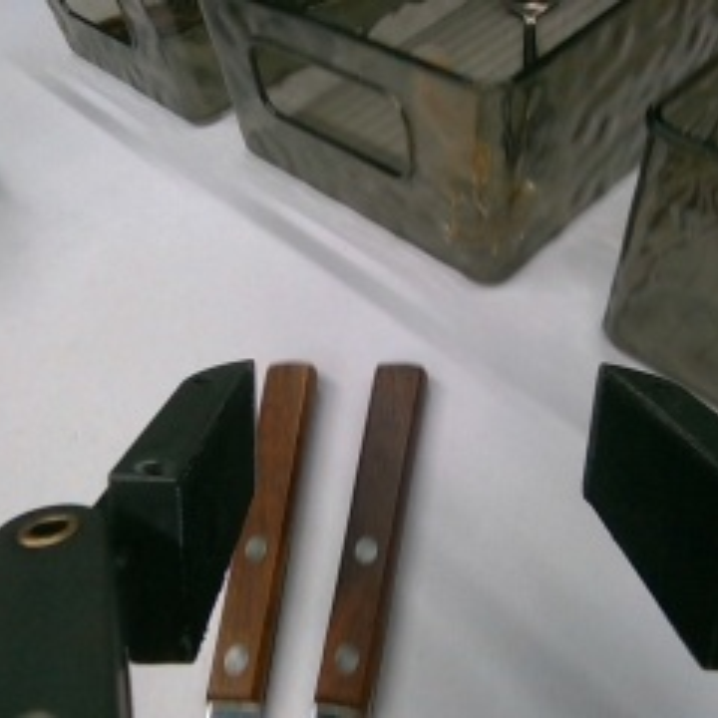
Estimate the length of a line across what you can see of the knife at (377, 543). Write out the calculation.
Actual span ≈ 1.4 cm
Edges: (344, 537), (397, 547)
Span in pixels = √((397 − 344)² + (547 − 537)²) = 54 px
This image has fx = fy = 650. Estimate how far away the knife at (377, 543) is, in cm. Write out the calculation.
Distance = focal length × actual span ÷ span in pixels = 650 × 1.4 ÷ 54 = 16.9 cm
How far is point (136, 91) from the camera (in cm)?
35.2
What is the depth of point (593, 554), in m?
0.165
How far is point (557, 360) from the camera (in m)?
0.203
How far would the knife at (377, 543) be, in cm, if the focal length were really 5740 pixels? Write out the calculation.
Distance = focal length × actual span ÷ span in pixels = 5740 × 1.4 ÷ 54 = 148.8 cm
